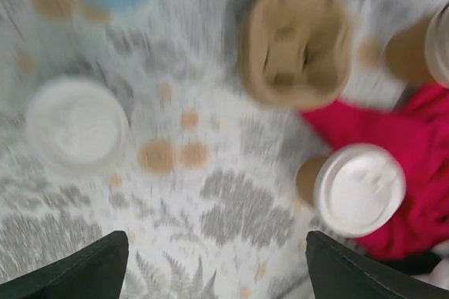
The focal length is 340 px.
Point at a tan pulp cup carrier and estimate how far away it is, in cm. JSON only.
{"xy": [296, 38], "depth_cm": 35.1}
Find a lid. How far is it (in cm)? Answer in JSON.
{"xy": [361, 179], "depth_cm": 32.2}
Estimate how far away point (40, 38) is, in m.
0.33
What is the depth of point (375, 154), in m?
0.32
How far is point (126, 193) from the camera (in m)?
0.37
